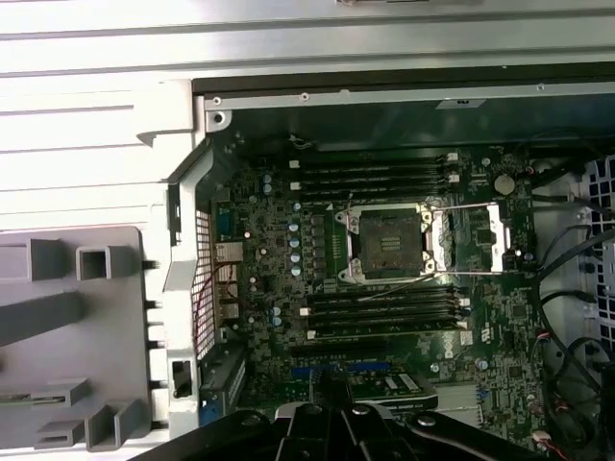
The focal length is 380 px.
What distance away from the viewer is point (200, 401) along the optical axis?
8.48 inches

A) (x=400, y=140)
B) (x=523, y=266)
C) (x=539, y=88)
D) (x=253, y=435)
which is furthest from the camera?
(x=523, y=266)

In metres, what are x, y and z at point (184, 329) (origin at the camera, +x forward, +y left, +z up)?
(0.209, 0.067, -0.052)

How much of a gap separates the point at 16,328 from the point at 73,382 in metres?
0.10

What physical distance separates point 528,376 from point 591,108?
0.25 m

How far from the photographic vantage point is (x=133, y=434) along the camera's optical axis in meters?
0.36

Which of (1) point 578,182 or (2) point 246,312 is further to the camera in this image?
(1) point 578,182

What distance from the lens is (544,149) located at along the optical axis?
38.4 centimetres

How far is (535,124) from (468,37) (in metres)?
0.14

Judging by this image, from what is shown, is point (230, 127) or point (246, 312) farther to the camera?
point (246, 312)

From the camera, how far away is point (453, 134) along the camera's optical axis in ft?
1.08

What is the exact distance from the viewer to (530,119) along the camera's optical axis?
0.28m

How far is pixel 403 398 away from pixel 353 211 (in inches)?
6.58

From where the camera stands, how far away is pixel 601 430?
13.80 inches

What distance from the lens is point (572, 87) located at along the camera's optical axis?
0.720 ft

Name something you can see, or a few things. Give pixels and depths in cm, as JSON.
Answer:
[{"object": "socket", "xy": [389, 243], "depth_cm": 36.3}]

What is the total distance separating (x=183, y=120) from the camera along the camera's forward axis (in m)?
0.21

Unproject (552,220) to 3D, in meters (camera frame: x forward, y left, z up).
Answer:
(0.384, -0.250, 0.016)
